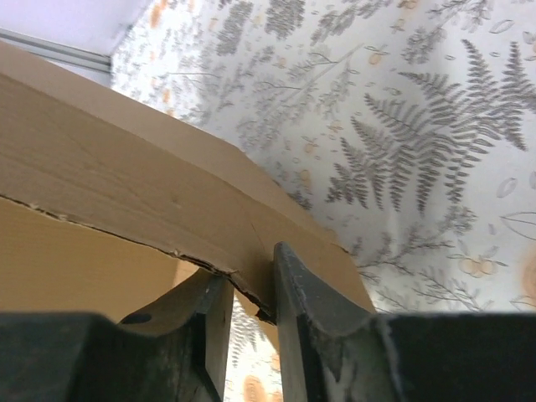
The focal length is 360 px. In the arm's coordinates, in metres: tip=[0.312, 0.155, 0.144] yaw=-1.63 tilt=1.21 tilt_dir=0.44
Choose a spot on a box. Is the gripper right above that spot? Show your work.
Box: at (68, 192)
Going straight down, the gripper lands at: (258, 249)
Gap right in the image ≈ 0.003 m
Gap up in the image ≈ 0.018 m
Image right, in the arm's axes = (cos(yaw), sin(yaw)) = (cos(-1.63), sin(-1.63)) = (-0.059, -0.998)
Image up, in the arm's axes = (-sin(yaw), cos(yaw)) = (0.998, -0.059)
Move = gap right × image right + gap up × image up = 0.003 × (-0.059, -0.998) + 0.018 × (0.998, -0.059) = (0.018, -0.004) m
Target = tip + move = (0.312, 0.155) + (0.018, -0.004) = (0.330, 0.151) m
Length of the move = √(0.018² + (-0.004)²) = 0.018 m
Lined up (within 0.02 m)? 0.018 < 0.02, so yes
